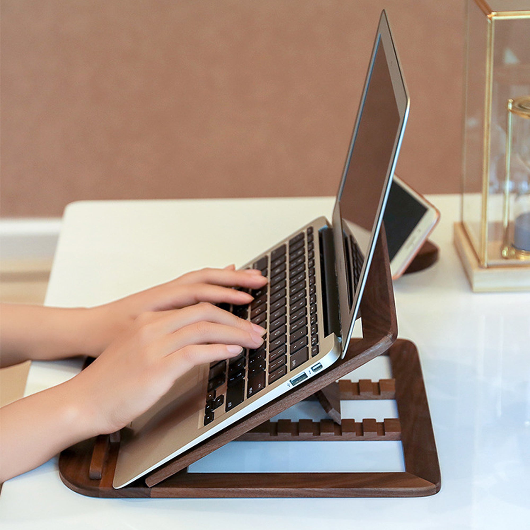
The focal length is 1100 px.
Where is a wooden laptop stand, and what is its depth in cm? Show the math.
Pixel: (257, 426)
Opposite edges: (80, 493), (422, 384)
Size in the image = sqrt((422 - 80)^2 + (493 - 384)^2) = 359 px
Actual size: about 26.3 cm
Distance from the camera = focal length * actual size / size in the image = 1100 * 26.3 / 359 = 80.6 cm
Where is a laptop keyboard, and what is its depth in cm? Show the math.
Pixel: (280, 327)
Opposite edges: (207, 424), (312, 228)
Size in the image = sqrt((312 - 207)^2 + (424 - 228)^2) = 222 px
Actual size: about 17.0 cm
Distance from the camera = focal length * actual size / size in the image = 1100 * 17.0 / 222 = 84.2 cm
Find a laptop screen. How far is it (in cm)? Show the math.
Pixel: (367, 177)
Opposite edges: (343, 349), (383, 16)
Size in the image = sqrt((383 - 343)^2 + (349 - 16)^2) = 335 px
Actual size: about 26.0 cm
Distance from the camera = focal length * actual size / size in the image = 1100 * 26.0 / 335 = 85.4 cm
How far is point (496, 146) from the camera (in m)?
1.047
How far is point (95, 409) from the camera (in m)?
0.816
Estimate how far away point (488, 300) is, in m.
1.035
